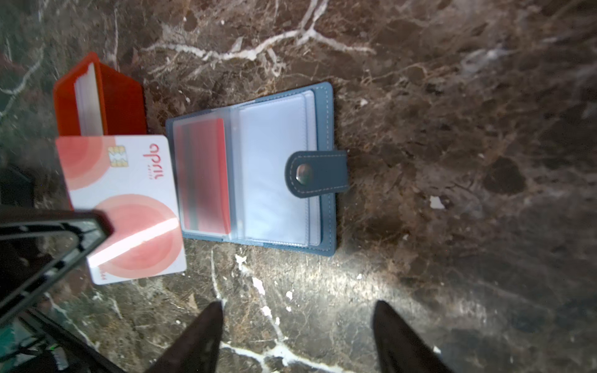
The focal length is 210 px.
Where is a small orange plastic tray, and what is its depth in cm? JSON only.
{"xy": [122, 100], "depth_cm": 19.6}
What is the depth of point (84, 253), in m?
0.121
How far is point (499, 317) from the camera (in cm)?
10.7
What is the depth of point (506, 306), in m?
0.105
